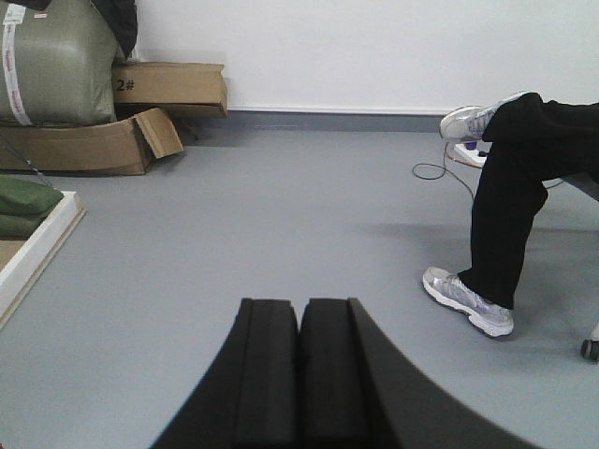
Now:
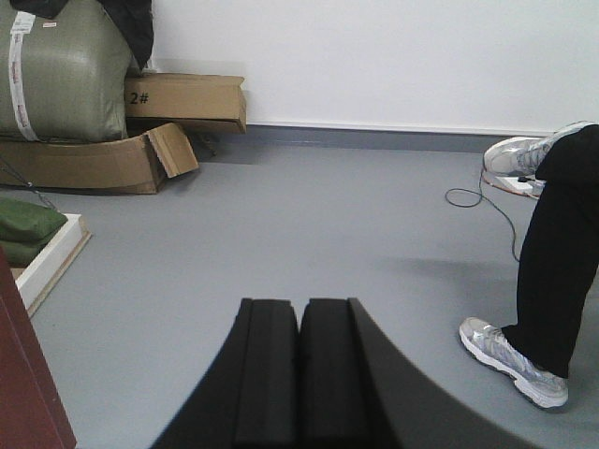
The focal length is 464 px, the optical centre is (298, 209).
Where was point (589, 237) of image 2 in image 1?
[526, 187]
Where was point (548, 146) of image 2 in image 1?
[493, 112]
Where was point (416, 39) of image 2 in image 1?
[382, 27]
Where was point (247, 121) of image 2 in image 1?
[228, 106]
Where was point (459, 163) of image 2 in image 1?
[425, 142]
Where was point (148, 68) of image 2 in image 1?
[132, 58]
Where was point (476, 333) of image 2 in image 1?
[436, 279]
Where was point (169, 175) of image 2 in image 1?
[157, 156]
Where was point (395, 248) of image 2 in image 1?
[367, 215]
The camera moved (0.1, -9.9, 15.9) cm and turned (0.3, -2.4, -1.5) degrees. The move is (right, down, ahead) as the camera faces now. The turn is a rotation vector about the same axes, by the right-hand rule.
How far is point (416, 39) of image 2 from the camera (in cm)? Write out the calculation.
Same point in image 1: (382, 27)
Lens distortion: small
With the camera's turn undone = (382, 27) rotated by (-0.3, 2.4, 1.5) degrees = (407, 31)
Parallax in x = 407 - 416 = -9 px, too small to triangulate
Depth ~ 210.2 cm
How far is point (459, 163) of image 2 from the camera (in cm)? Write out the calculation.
Same point in image 1: (425, 142)
Lens distortion: small
With the camera's turn undone = (425, 142) rotated by (-0.3, 2.4, 1.5) degrees = (448, 147)
Parallax in y = 147 - 163 = -16 px
Pixels from centre = 147 - 209 = -62 px
Depth = (focal length * move down - pixels from centre * move ahead) / parallax = (464 * (-9.9) - (-62) * 15.9) / (-16) = (-4593.6 - (-985.8)) / (-16) = -3607.8 / (-16) = 225.5 cm
